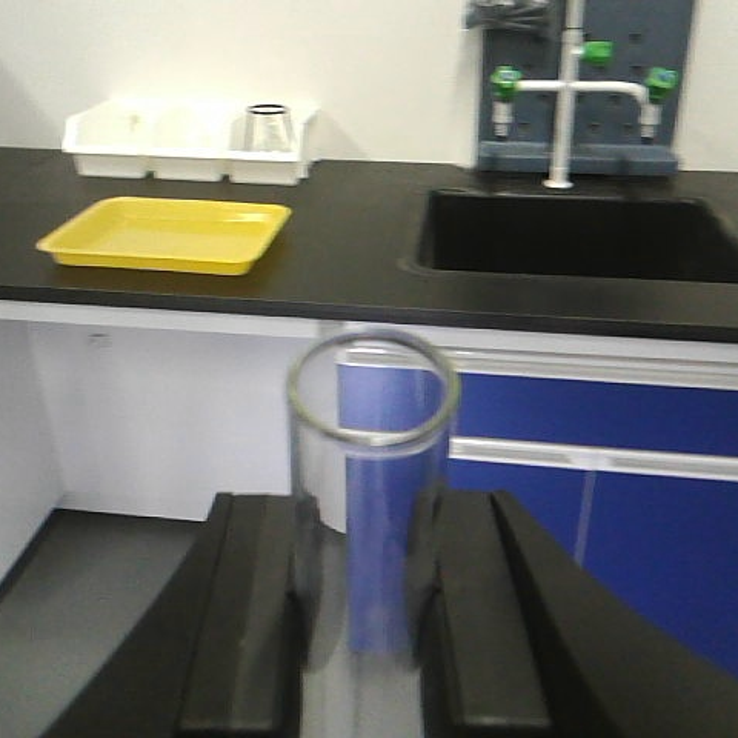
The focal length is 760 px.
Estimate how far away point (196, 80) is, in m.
1.626
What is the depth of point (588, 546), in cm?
114.5
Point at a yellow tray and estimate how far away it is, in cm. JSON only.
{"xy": [209, 237], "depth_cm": 122.6}
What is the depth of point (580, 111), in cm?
152.0
